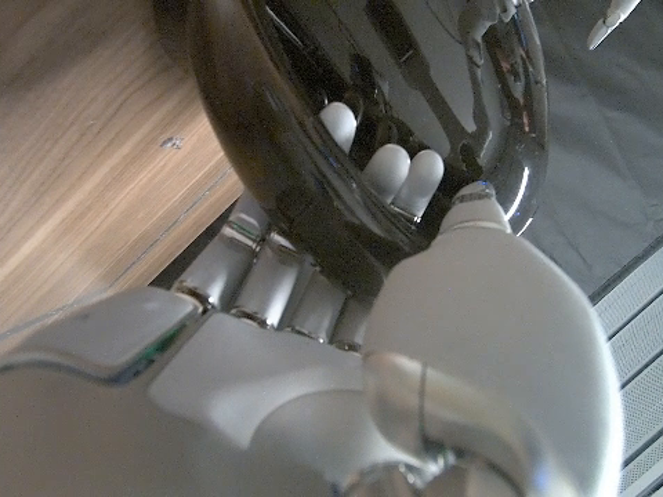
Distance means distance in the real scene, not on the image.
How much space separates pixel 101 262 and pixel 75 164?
22.2 cm

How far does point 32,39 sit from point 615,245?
1.161 meters

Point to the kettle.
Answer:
(347,95)

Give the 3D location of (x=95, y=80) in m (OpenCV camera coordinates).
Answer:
(-0.121, -0.079, 0.163)

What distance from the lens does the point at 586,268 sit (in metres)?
0.849

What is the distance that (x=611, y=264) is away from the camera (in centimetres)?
85.0

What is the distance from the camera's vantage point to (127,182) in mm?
273

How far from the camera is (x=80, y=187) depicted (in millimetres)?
225

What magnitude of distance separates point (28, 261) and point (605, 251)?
117.2 centimetres

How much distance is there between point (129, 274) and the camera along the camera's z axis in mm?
525

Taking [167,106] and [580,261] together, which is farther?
[580,261]

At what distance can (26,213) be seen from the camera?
7.99 inches

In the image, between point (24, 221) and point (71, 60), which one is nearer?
point (71, 60)

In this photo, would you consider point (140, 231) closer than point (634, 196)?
Yes

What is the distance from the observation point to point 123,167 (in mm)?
250

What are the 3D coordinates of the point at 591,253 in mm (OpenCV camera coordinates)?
(730, 13, 843)

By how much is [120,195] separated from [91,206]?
27 millimetres

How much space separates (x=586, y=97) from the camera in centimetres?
78.0
